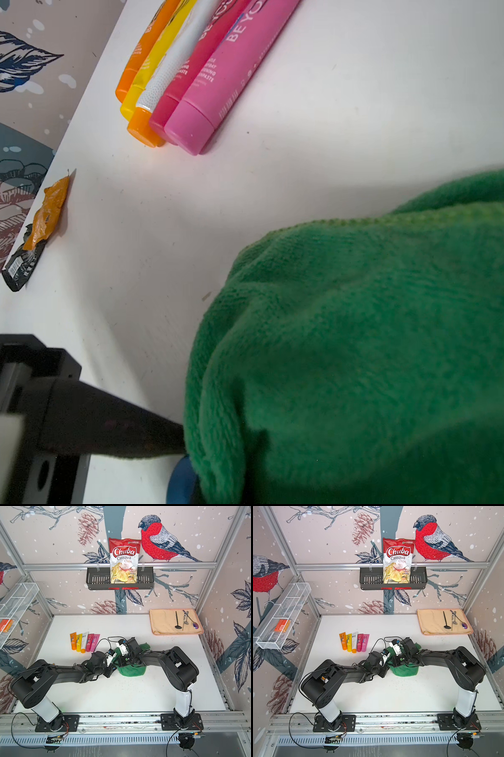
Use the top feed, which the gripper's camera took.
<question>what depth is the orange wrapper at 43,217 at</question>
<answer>The orange wrapper at 43,217 is at a depth of 32.6 centimeters.</answer>
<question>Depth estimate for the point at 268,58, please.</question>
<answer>The distance between the camera and the point at 268,58 comes out to 18.8 centimeters.</answer>
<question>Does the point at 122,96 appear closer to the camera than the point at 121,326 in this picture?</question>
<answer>no</answer>
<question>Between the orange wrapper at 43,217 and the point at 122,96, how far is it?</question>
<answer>The Euclidean distance from the point at 122,96 to the orange wrapper at 43,217 measures 18.3 centimeters.</answer>
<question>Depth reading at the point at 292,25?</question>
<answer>Along the camera's viewing axis, the point at 292,25 is 18.3 centimeters out.</answer>
